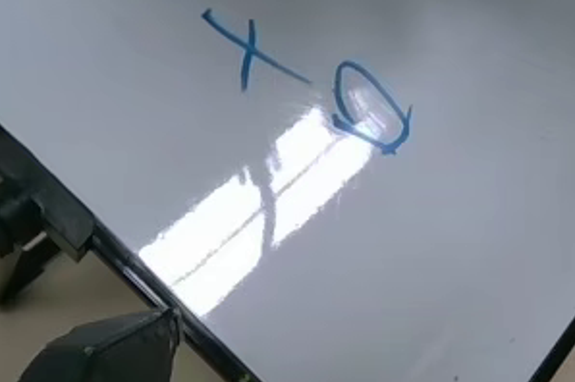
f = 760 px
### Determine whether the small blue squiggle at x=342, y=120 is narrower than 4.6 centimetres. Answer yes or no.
yes

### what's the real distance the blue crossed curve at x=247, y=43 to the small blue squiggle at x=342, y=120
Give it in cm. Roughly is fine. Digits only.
3

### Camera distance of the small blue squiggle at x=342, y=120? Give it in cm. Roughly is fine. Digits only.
20

